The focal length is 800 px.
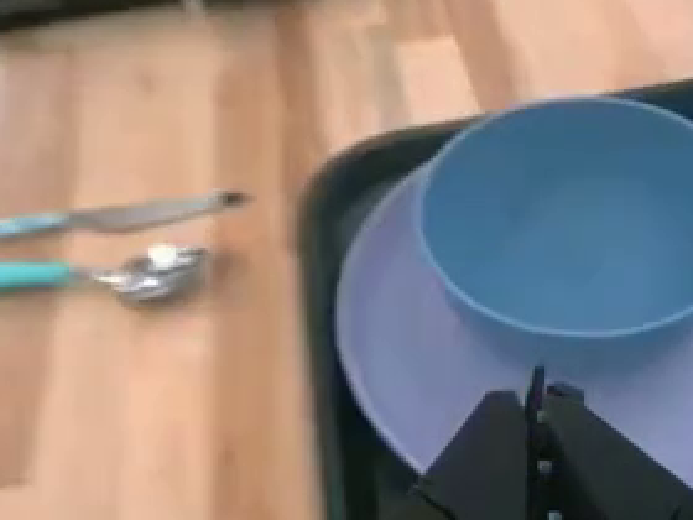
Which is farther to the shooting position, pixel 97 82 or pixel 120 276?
pixel 97 82

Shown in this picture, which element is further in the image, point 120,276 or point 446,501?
point 120,276

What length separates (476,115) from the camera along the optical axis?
0.529 meters

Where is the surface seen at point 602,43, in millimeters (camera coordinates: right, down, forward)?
(183, -154, 558)

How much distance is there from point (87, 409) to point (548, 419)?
1.230 ft

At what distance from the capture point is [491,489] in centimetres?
7.3

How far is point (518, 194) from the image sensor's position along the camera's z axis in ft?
1.356

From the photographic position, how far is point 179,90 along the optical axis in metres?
0.595

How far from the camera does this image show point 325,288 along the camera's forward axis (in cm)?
43.4

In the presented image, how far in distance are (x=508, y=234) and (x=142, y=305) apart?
209mm

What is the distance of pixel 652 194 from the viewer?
15.49 inches

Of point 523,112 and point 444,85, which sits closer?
point 523,112

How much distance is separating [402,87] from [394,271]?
0.604ft

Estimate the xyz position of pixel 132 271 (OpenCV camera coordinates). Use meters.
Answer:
(-0.120, 0.007, 0.478)

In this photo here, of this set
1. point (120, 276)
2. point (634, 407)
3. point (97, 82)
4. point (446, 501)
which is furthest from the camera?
point (97, 82)

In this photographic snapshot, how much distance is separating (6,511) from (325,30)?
0.390m

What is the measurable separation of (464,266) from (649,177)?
0.105 meters

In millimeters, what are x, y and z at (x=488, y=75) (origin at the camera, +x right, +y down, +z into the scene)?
(100, -127, 552)

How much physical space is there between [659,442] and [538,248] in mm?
118

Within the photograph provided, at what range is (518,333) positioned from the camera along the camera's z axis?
31.5cm

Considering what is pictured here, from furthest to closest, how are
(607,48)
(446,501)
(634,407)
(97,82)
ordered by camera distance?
(97,82) > (607,48) > (634,407) > (446,501)

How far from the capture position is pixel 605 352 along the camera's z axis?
0.311m

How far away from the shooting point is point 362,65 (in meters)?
0.581
